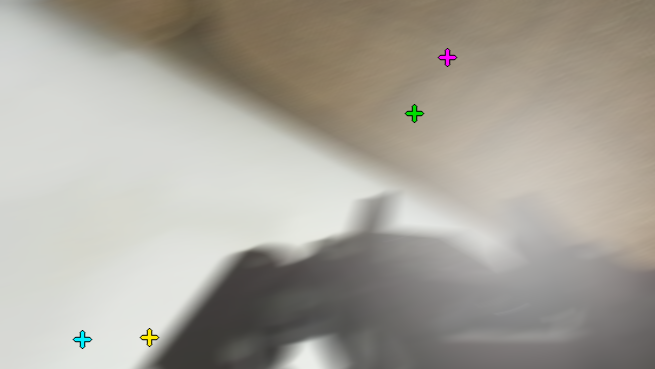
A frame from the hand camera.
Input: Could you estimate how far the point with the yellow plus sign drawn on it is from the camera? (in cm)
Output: 55.6 centimeters.
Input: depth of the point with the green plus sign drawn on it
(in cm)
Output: 38.9 centimeters.
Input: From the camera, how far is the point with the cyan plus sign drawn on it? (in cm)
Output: 55.4 centimeters.
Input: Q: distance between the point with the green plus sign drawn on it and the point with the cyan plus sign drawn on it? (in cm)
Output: 43.5 centimeters.
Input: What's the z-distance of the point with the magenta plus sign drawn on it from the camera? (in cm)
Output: 34.9 centimeters.
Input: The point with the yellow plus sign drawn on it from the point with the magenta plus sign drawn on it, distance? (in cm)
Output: 43.4 centimeters.
